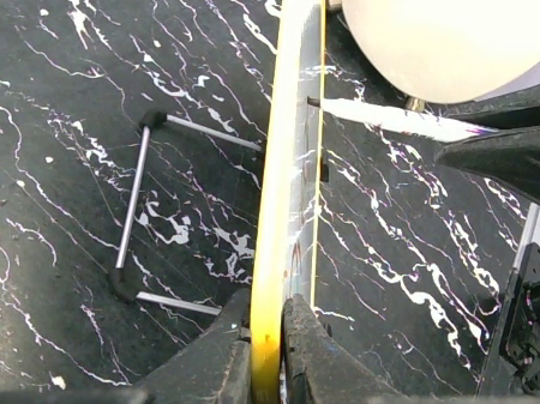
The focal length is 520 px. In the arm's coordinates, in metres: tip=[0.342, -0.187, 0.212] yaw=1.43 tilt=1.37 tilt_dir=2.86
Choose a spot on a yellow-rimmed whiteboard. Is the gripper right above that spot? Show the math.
Yellow-rimmed whiteboard: pixel (291, 184)
Spot straight below the gripper: (72, 395)
Error right in the picture ≈ -0.012 m, ignoring height (the point only appears right of the landing spot because of the viewpoint)
Error up in the picture ≈ 0.021 m
Picture right, in the arm's axes = (cos(yaw), sin(yaw)) = (cos(1.43), sin(1.43)) = (0.140, 0.990)
Picture up, in the arm's axes = (-sin(yaw), cos(yaw)) = (-0.990, 0.140)
Move = error right × picture right + error up × picture up = -0.012 × (0.140, 0.990) + 0.021 × (-0.990, 0.140) = (-0.022, -0.009) m
Goal = tip + move = (0.342, -0.187) + (-0.022, -0.009) = (0.320, -0.196) m
Distance to move = √((-0.022)² + (-0.009)²) = 0.024 m
Lined up (within 0.02 m)? 0.024 ≥ 0.02, so no
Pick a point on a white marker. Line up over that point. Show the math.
White marker: pixel (396, 120)
Spot straight below the gripper: (72, 395)
Error right in the picture ≈ 0.065 m
Error up in the picture ≈ 0.095 m
Picture right, in the arm's axes = (cos(yaw), sin(yaw)) = (cos(1.43), sin(1.43)) = (0.140, 0.990)
Picture up, in the arm's axes = (-sin(yaw), cos(yaw)) = (-0.990, 0.140)
Move = error right × picture right + error up × picture up = 0.065 × (0.140, 0.990) + 0.095 × (-0.990, 0.140) = (-0.085, 0.078) m
Goal = tip + move = (0.342, -0.187) + (-0.085, 0.078) = (0.257, -0.109) m
Distance to move = √((-0.085)² + 0.078²) = 0.115 m
Already lined up (within 0.02 m)? 0.115 ≥ 0.02, so no
